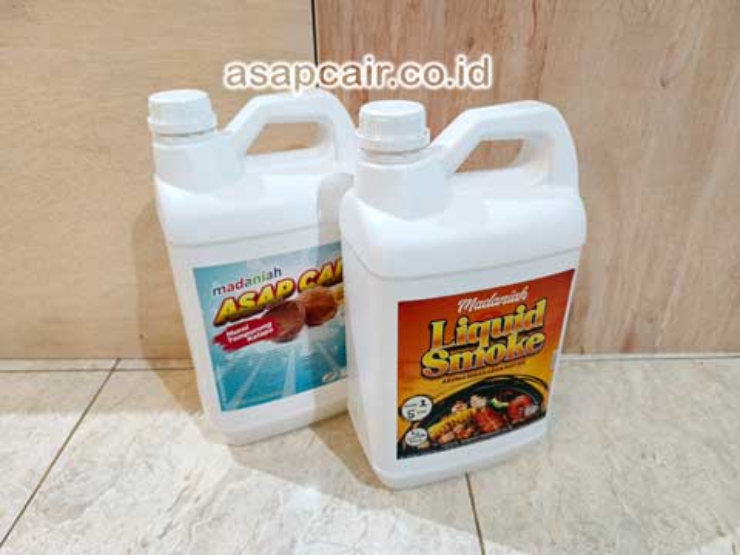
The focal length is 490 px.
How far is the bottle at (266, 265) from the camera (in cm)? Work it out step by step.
Opposite edges: (252, 97), (252, 441)
Actual size ≈ 34.1 cm
Apparent size = 441 − 97 = 344 px
Depth = focal length × actual size / apparent size = 490 × 34.1 / 344 = 48.6 cm
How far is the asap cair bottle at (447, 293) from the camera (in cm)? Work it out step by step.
Opposite edges: (408, 100), (408, 487)
Actual size ≈ 34.4 cm
Apparent size = 487 − 100 = 387 px
Depth = focal length × actual size / apparent size = 490 × 34.4 / 387 = 43.6 cm
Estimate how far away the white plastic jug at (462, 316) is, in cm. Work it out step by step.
Opposite edges: (416, 102), (416, 485)
Actual size ≈ 34.0 cm
Apparent size = 485 − 102 = 383 px
Depth = focal length × actual size / apparent size = 490 × 34.0 / 383 = 43.5 cm
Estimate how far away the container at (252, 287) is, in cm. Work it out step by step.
Opposite edges: (252, 97), (252, 441)
Actual size ≈ 34.1 cm
Apparent size = 441 − 97 = 344 px
Depth = focal length × actual size / apparent size = 490 × 34.1 / 344 = 48.6 cm
